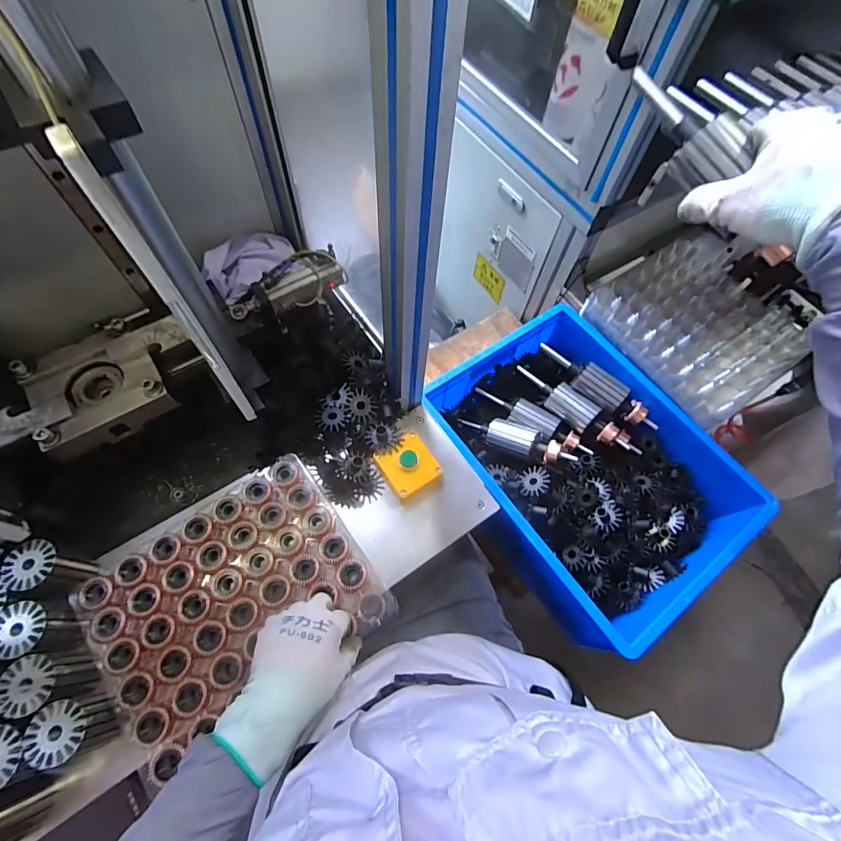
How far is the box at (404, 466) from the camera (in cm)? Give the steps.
Endpoints: (405, 433), (438, 479)
Real size ≈ 8.1 cm
Apparent size = sqrt((438 - 405)^2 + (479 - 433)^2) = 57 px
Focal length ≈ 420 px
Depth = focal length * real size / apparent size = 420 * 8.1 / 57 = 59.7 cm
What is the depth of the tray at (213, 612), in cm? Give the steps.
Endpoints: (110, 696), (351, 536)
Real size ≈ 35.2 cm
Apparent size = sqrt((351 - 110)^2 + (696 - 536)^2) = 289 px
Depth = focal length * real size / apparent size = 420 * 35.2 / 289 = 51.2 cm
